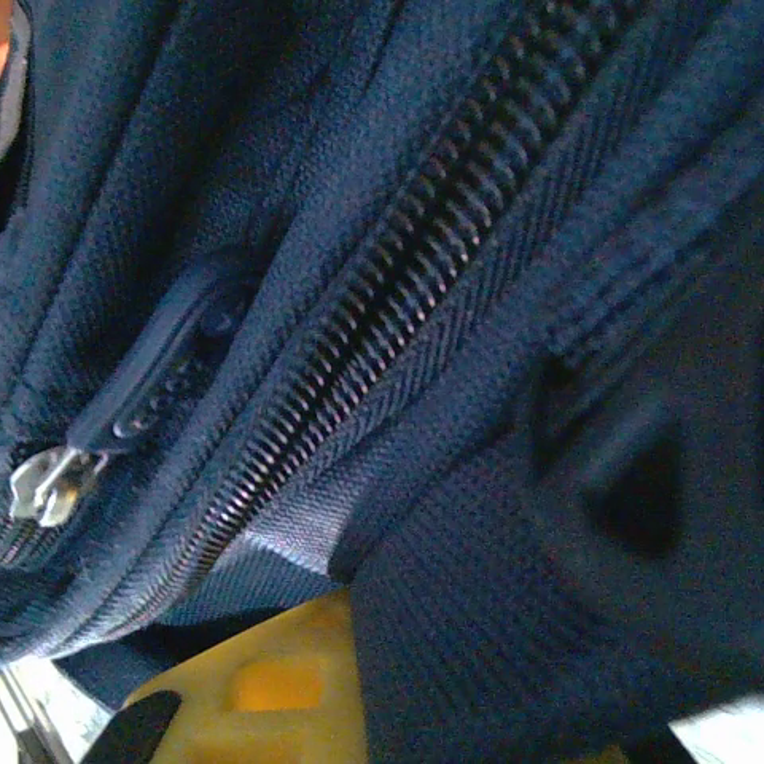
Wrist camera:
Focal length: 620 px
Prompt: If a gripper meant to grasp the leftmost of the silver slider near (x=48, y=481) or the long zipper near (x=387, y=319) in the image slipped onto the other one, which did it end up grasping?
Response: The long zipper

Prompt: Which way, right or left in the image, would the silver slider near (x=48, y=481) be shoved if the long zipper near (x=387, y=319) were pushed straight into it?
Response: Left

